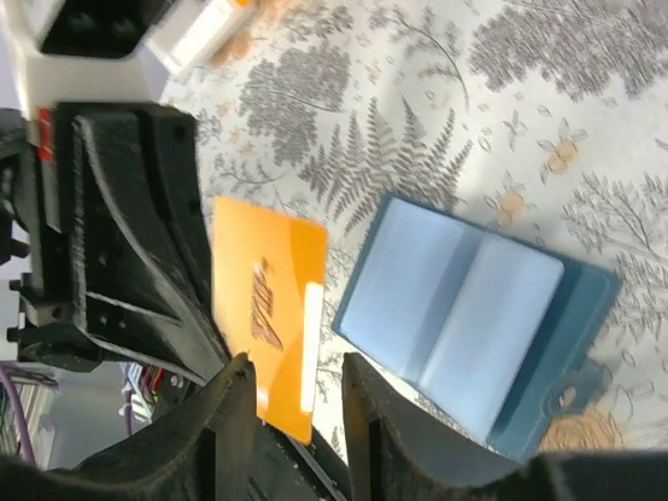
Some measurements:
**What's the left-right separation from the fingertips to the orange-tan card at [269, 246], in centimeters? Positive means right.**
-1

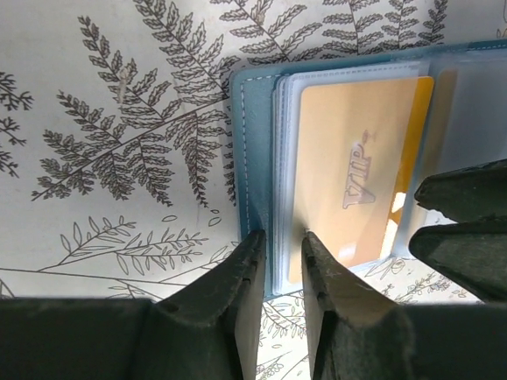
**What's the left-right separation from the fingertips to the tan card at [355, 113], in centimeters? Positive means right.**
3

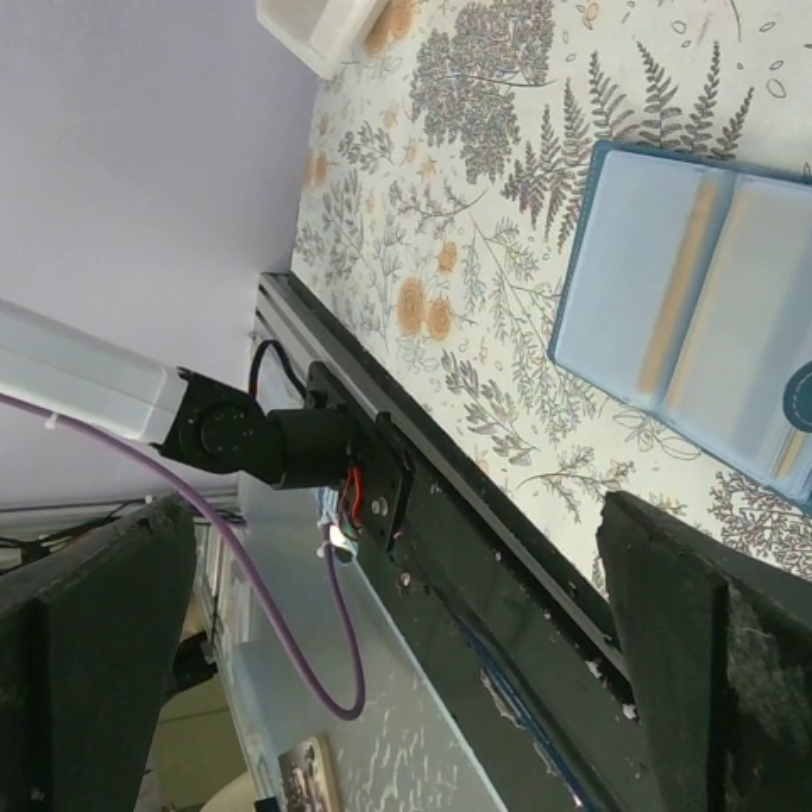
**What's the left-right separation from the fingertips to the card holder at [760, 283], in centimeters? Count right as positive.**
12

